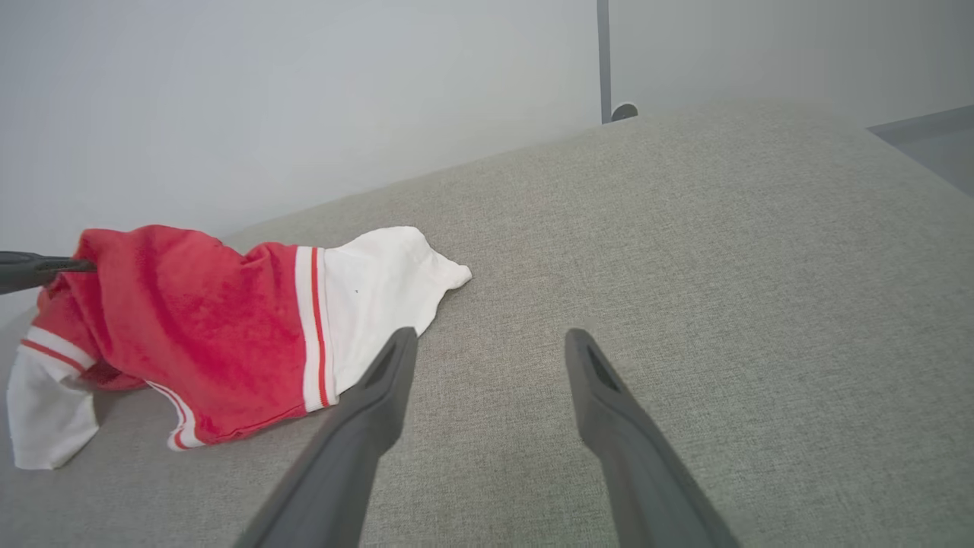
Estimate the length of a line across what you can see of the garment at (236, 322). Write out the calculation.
Real size ~ 12.1 cm
Endpoints: (225, 245), (252, 434)
Apparent size = sqrt((252 - 225)**2 + (434 - 245)**2) = 191 px
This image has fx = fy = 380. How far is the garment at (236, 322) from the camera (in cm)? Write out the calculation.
Distance = focal length * real size / apparent size = 380 * 12.1 / 191 = 24.1 cm
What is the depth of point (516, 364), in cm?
21.8
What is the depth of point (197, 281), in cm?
23.5
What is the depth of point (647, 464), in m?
0.07
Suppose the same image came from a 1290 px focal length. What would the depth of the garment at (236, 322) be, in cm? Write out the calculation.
Distance = focal length * real size / apparent size = 1290 * 12.1 / 191 = 81.7 cm
